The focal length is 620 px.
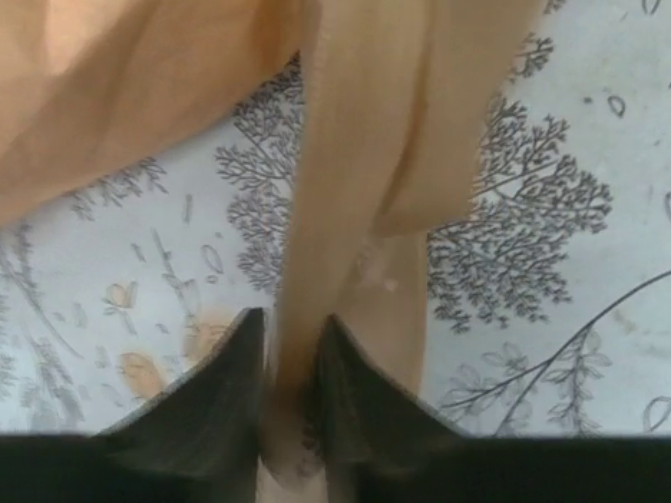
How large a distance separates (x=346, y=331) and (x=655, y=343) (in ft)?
0.20

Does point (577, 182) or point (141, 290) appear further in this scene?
point (141, 290)

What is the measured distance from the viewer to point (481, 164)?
0.416 ft

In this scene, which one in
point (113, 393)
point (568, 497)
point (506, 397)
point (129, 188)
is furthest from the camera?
point (113, 393)

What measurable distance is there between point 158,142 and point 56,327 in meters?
0.12

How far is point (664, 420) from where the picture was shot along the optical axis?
128mm

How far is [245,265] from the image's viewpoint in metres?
0.16

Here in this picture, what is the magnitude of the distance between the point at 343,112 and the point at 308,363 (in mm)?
51

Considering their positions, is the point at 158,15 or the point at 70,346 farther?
the point at 70,346

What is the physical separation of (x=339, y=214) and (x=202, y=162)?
54 millimetres

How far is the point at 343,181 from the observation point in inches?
4.56

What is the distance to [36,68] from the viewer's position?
0.09 metres

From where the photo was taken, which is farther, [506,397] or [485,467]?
[506,397]

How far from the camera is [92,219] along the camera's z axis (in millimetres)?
186

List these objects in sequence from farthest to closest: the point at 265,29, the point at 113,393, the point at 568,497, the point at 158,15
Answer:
the point at 113,393, the point at 265,29, the point at 158,15, the point at 568,497

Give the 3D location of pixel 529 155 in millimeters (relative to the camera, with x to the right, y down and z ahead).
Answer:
(38, -19, 122)

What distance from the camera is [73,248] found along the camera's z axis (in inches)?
7.64

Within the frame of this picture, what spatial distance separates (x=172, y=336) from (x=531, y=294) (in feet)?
0.35

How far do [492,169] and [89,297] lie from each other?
0.14 m

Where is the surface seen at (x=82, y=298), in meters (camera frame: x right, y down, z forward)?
(-0.084, 0.016, 0.201)

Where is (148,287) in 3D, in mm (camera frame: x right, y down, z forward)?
(-57, 11, 184)

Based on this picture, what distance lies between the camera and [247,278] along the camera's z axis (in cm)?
16.5

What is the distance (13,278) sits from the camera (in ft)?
0.71
